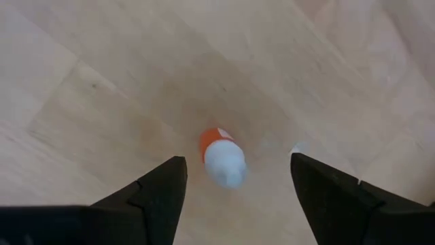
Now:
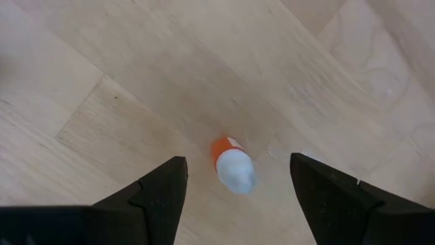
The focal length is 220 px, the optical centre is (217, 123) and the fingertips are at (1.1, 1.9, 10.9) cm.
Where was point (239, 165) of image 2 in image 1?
[230, 157]
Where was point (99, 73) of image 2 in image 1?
[74, 59]
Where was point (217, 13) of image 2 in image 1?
out of view
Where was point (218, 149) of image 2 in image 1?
[206, 140]
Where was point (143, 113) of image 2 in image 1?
[124, 103]
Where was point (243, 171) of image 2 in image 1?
[234, 163]
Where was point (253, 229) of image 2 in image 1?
[245, 224]
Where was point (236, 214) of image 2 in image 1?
[226, 209]
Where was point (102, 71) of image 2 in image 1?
[78, 57]
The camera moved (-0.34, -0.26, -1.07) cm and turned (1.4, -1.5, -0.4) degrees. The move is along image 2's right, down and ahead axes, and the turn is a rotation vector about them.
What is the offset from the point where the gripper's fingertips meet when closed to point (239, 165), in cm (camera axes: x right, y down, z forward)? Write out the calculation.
Match in image 1: (230, 157)
Lens distortion: small
Without the rotation = (230, 157) rotated by (-1.4, 1.5, 0.4) degrees = (236, 163)
Shift in x = 236 - 239 = -3 px, too small to triangulate
Depth ~ 10.2 cm
Right of the camera = (x - centre x) * depth / focal length = (239 - 217) * 10.2 / 220 = 1.0 cm
Down from the camera = (y - centre y) * depth / focal length = (165 - 123) * 10.2 / 220 = 1.9 cm
Offset = (right, down, depth) - fingertips = (1.0, 1.9, 10.2) - (1.1, 1.9, 10.9) = (-0.1, 0.0, -0.7) cm
Would the fingertips close on that exact spot? yes
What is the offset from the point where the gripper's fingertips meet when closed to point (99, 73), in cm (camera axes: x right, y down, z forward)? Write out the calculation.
Match in image 1: (74, 59)
Lens distortion: small
Without the rotation = (74, 59) rotated by (-1.4, 1.5, 0.4) degrees = (83, 65)
Shift in x = 83 - 99 = -16 px
Pixels from centre = 83 - 217 = -134 px
Depth = (focal length * move right - pixels from centre * move ahead) / shift = (220 * (-0.34) - (-134) * (-1.07)) / (-16) = (-74.8 - 143.38) / (-16) = -218.18 / (-16) = 13.6 cm
Right of the camera = (x - centre x) * depth / focal length = (99 - 217) * 13.6 / 220 = -7.3 cm
Down from the camera = (y - centre y) * depth / focal length = (73 - 123) * 13.6 / 220 = -3.1 cm
Offset = (right, down, depth) - fingertips = (-7.3, -3.1, 13.6) - (1.1, 1.9, 10.9) = (-8.4, -5.0, 2.7) cm
Would the fingertips close on that exact spot? no
